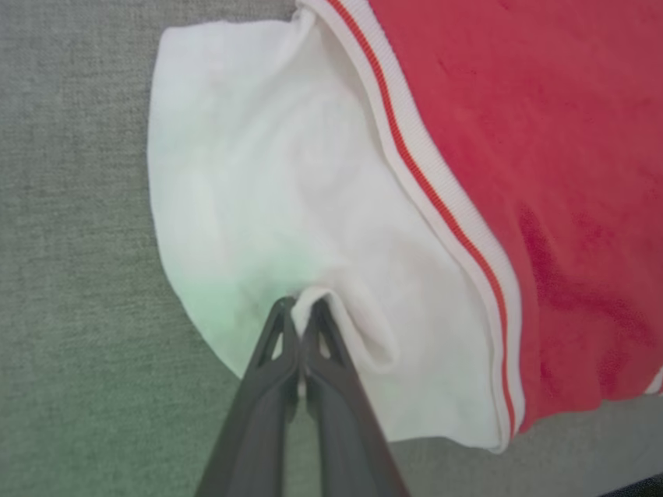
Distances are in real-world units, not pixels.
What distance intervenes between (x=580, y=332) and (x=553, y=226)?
49 mm

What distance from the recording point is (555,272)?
0.541ft

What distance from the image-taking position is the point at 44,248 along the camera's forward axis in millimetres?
108

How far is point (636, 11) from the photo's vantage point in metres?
0.18

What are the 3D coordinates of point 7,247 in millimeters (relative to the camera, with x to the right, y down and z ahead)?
(-96, 0, 106)

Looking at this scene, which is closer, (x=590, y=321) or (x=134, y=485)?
(x=134, y=485)

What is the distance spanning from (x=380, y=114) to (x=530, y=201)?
2.94 inches

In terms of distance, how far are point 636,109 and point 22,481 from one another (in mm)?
279

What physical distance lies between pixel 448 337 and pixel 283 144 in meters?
0.09

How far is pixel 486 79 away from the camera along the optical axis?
0.16m

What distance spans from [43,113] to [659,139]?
255 mm

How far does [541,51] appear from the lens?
0.550ft

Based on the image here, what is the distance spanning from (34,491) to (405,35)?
19.5cm

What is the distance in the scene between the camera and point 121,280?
11.3 centimetres

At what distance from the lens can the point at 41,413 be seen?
10.5 centimetres

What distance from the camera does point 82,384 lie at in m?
0.11

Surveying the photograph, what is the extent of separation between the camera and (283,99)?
5.10 inches

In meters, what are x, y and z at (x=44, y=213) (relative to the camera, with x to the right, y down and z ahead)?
(-0.087, -0.011, 0.109)

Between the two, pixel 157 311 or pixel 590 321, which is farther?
pixel 590 321

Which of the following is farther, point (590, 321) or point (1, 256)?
point (590, 321)

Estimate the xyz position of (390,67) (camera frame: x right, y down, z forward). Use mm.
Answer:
(21, -66, 139)
